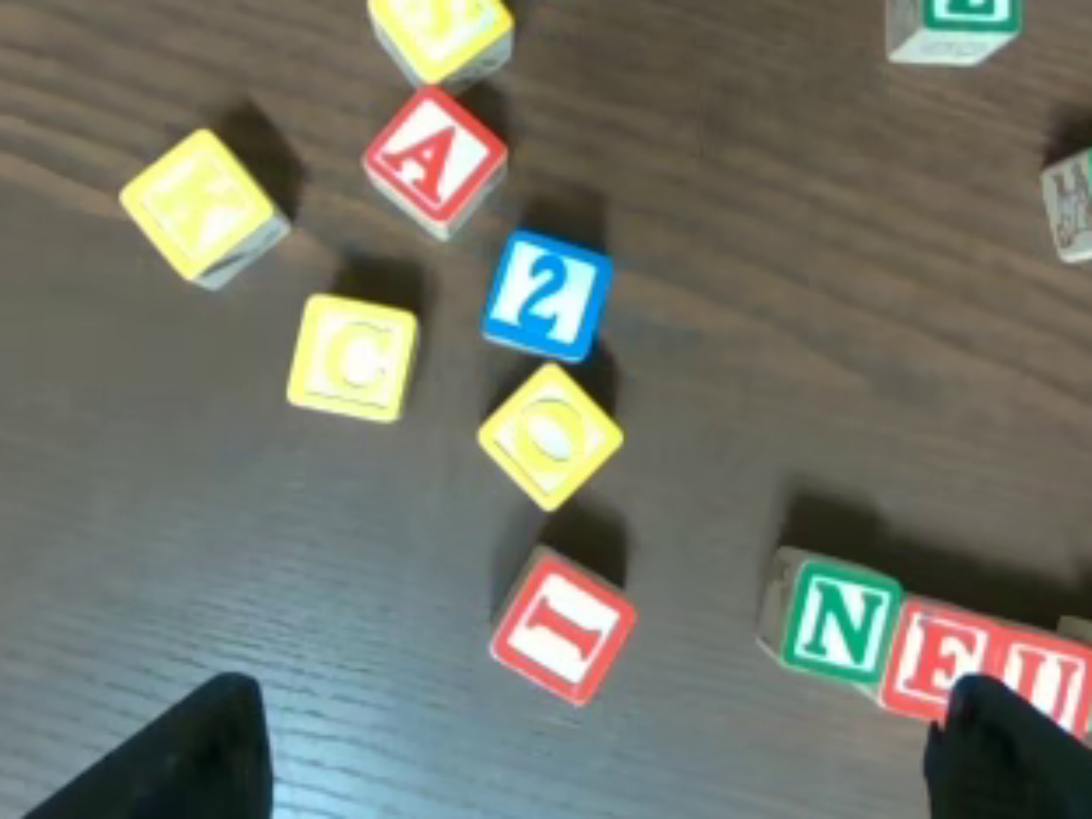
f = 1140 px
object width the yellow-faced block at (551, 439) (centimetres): 3.0
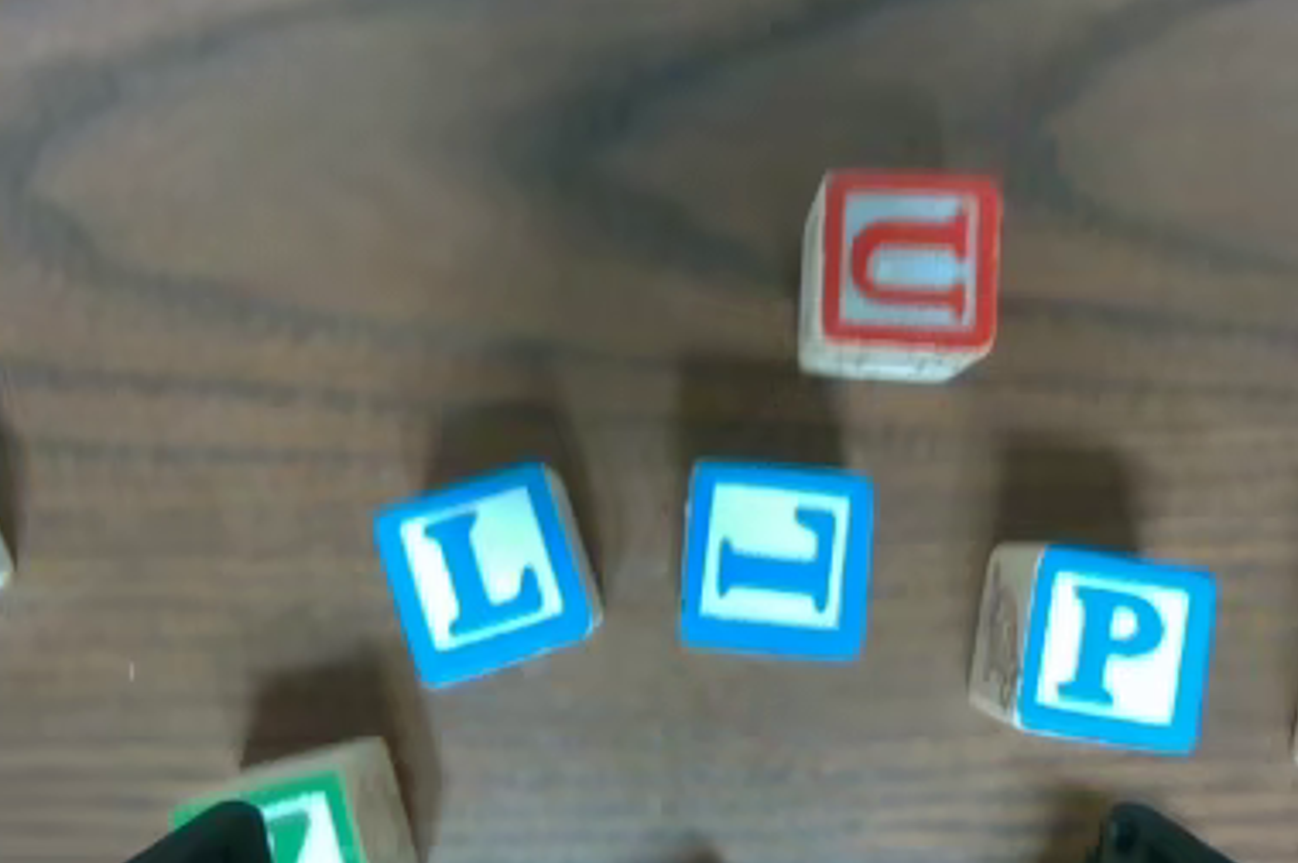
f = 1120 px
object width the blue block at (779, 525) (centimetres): 3.0
